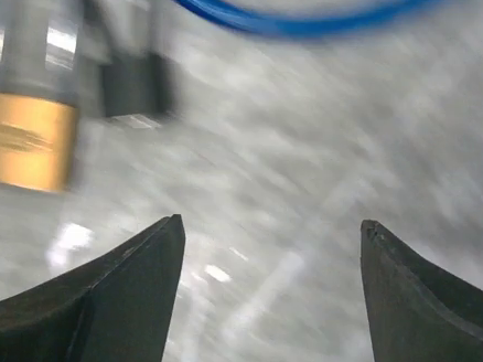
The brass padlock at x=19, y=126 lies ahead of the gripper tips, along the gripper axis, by 9 cm.
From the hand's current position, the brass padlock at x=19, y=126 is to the left.
